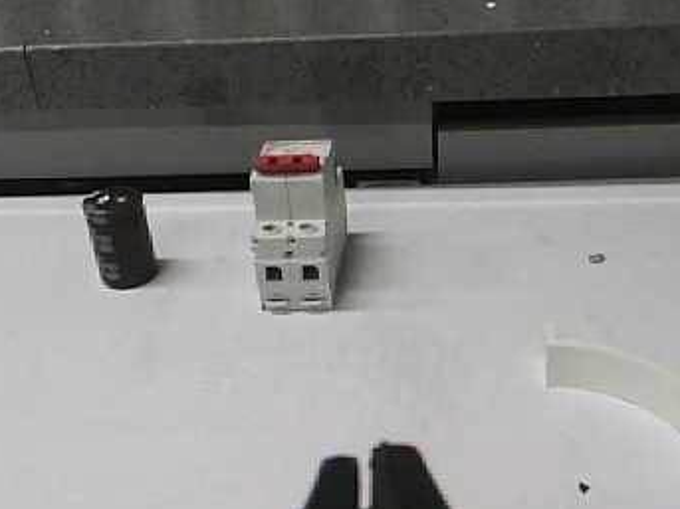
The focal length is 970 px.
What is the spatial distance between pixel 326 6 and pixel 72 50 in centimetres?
14.8

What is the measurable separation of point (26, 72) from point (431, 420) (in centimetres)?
31.6

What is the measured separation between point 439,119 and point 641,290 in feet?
0.545

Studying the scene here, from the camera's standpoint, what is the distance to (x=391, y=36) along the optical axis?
524 mm

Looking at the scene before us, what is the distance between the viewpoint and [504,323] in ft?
1.481

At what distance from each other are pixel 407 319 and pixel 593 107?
0.632 ft

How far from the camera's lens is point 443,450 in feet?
1.247

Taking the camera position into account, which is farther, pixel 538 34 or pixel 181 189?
pixel 181 189

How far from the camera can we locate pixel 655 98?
554 millimetres

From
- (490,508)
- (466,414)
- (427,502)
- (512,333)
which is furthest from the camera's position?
(512,333)

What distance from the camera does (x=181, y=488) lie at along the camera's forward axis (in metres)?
0.375

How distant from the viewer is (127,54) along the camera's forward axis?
54.3 cm

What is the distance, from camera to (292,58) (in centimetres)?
53.5

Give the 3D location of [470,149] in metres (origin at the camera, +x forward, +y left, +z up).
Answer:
(0.571, -0.077, 0.062)

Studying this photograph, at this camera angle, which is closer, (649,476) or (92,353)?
(649,476)

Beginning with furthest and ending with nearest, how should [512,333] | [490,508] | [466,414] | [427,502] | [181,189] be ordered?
[181,189] > [512,333] > [466,414] > [490,508] > [427,502]

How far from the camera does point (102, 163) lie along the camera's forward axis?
597 mm

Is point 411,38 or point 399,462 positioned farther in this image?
point 411,38

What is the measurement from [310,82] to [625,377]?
0.809ft

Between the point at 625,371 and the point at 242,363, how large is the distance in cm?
16.7

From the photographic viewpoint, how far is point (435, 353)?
1.431 feet

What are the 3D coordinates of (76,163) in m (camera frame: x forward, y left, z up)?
(0.600, 0.160, 0.055)

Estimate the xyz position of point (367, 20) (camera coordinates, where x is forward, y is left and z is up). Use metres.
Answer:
(0.550, -0.016, 0.131)
